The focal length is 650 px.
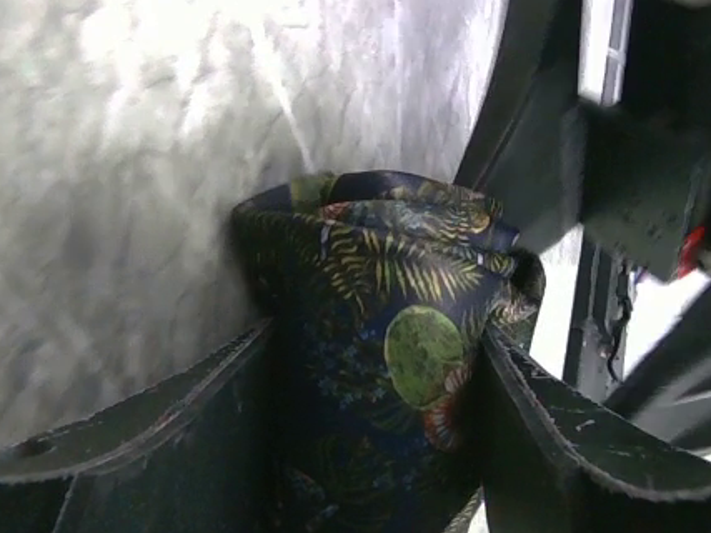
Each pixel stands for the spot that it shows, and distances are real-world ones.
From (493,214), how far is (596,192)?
7.4 cm

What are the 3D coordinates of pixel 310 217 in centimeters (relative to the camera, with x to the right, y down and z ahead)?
(-0.8, -0.9, 12.4)

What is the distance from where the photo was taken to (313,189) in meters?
0.150

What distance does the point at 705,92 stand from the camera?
0.149 metres

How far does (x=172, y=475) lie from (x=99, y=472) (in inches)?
0.78

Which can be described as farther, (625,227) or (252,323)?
(625,227)

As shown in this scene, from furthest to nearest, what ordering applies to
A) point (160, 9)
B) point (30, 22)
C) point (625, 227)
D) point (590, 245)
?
point (590, 245) → point (625, 227) → point (160, 9) → point (30, 22)

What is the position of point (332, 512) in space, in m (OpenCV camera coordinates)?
(-0.004, 0.045, 0.120)

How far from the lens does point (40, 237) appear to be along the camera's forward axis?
107mm

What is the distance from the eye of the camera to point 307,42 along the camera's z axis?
16.5cm

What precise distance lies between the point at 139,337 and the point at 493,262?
71mm

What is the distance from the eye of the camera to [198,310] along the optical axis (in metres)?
0.136

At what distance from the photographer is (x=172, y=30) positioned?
129mm

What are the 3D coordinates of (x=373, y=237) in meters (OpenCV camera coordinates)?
(0.003, -0.005, 0.117)

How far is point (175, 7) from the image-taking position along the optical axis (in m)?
0.129

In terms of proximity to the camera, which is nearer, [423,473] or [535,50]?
[423,473]

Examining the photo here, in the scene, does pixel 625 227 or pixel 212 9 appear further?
pixel 625 227

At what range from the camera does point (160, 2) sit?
0.414ft

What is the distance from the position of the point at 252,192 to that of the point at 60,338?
5.4 centimetres

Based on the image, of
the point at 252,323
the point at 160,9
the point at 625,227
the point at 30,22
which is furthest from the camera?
the point at 625,227

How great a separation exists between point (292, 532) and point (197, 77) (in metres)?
0.091

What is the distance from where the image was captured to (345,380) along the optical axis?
117 millimetres

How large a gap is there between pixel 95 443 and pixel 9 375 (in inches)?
1.27
